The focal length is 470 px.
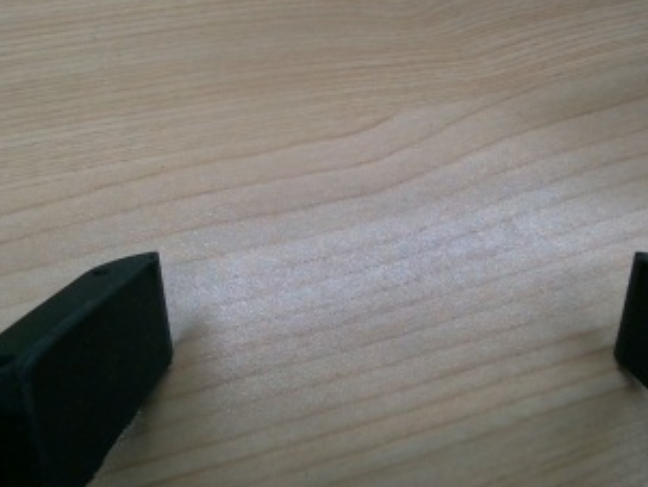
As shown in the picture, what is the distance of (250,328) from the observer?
140 millimetres

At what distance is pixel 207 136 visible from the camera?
174mm

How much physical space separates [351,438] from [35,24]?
215 mm

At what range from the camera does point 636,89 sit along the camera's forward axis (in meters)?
0.172

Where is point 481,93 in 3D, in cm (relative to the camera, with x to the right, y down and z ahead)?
(6.0, -5.7, 17.6)

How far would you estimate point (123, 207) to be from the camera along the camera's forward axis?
16.2 cm

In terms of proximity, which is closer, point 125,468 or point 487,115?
point 125,468

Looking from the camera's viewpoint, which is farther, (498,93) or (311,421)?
(498,93)

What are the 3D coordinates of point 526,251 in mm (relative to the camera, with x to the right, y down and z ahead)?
(65, 2, 147)

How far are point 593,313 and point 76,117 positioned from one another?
19.4 centimetres

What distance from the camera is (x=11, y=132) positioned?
179 mm

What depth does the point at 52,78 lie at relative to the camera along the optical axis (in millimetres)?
192

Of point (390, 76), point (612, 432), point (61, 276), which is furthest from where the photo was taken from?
point (390, 76)

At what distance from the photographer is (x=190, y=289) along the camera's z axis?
147mm

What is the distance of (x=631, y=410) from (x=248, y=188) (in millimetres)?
134

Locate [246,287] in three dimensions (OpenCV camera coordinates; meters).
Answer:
(-0.024, 0.014, 0.146)

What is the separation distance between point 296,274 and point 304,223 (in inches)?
0.73

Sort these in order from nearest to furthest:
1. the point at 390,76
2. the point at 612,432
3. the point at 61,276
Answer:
the point at 612,432, the point at 61,276, the point at 390,76

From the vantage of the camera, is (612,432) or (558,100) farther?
(558,100)

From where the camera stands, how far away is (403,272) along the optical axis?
5.75 inches

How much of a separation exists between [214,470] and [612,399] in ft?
0.360

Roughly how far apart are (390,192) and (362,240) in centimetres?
2.1

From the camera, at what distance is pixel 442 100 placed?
0.176 m
